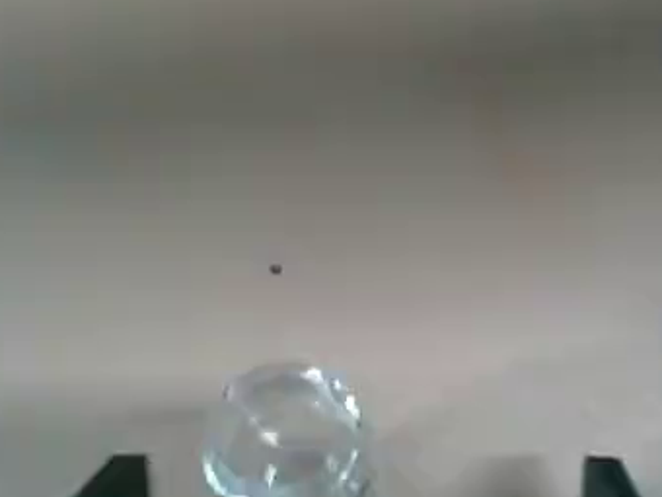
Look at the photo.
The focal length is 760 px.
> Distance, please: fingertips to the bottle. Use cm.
1.9 centimetres
